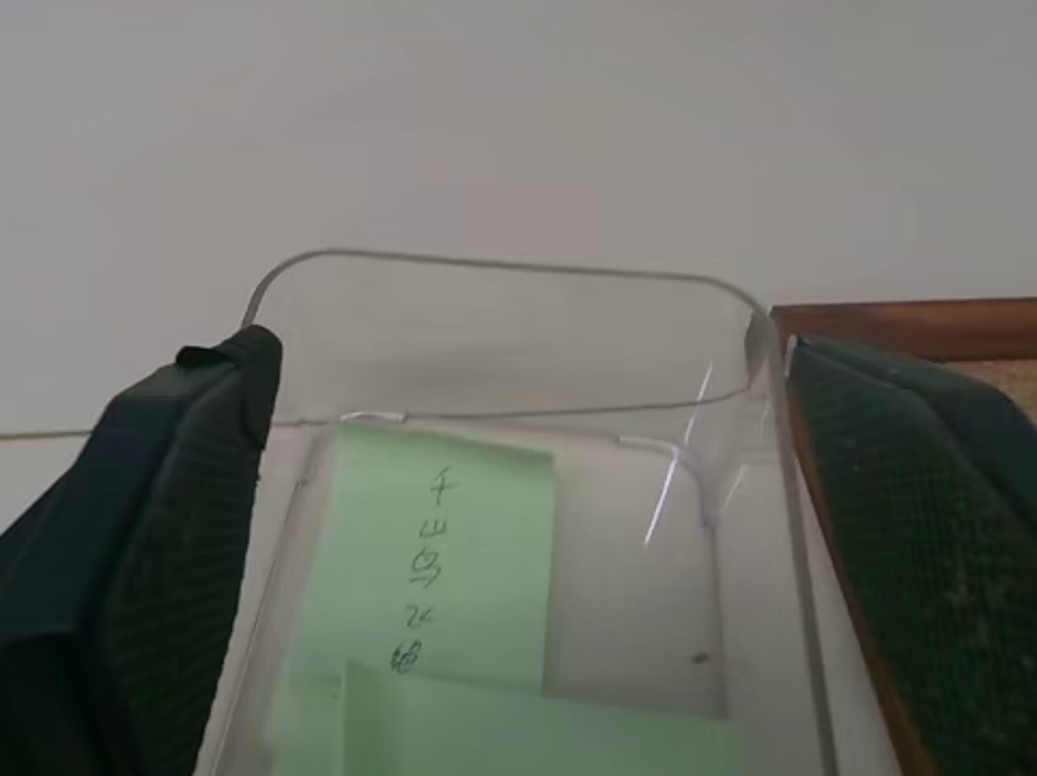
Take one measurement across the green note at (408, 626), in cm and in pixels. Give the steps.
Real size: about 5.1 cm
Endpoints: (302, 608), (544, 650)
Size in pixels = sqrt((544 - 302)^2 + (650 - 608)^2) = 246 px
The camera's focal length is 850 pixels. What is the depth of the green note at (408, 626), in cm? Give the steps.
Depth = focal length * real size / size in pixels = 850 * 5.1 / 246 = 17.6 cm
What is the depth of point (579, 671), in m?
0.17
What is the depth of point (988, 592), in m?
0.07
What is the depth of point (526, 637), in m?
0.17
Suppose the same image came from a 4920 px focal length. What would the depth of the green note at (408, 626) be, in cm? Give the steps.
Depth = focal length * real size / size in pixels = 4920 * 5.1 / 246 = 102.0 cm
